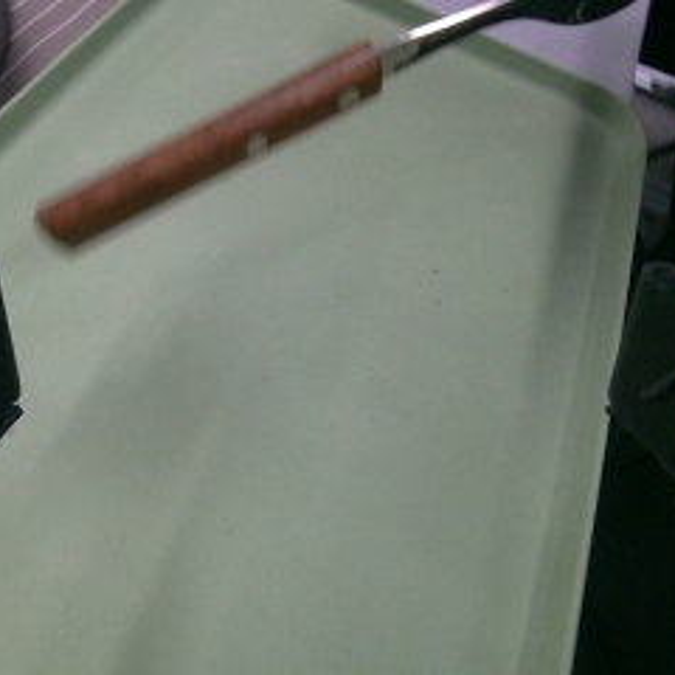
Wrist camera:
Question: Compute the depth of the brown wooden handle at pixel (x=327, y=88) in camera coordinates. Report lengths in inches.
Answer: Close to 6.0 in.

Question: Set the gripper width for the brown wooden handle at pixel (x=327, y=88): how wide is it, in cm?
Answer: roughly 1.1 cm

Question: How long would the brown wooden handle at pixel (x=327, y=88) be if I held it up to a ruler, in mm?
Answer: I'd guess 93 mm.

